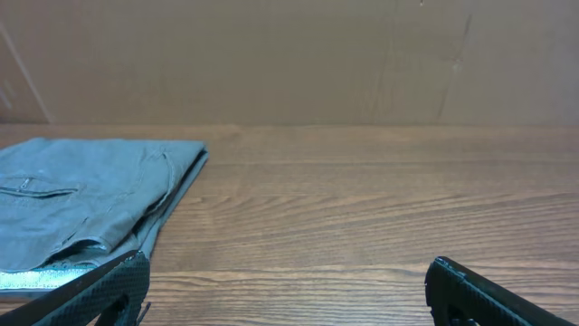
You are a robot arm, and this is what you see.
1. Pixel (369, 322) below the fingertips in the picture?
Yes.
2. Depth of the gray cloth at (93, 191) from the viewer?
342 millimeters.
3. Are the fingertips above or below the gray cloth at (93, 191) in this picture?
Below.
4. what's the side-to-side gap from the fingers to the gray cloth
231 millimeters left.
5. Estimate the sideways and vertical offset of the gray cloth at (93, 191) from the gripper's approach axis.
231 millimeters left, then 108 millimeters down.
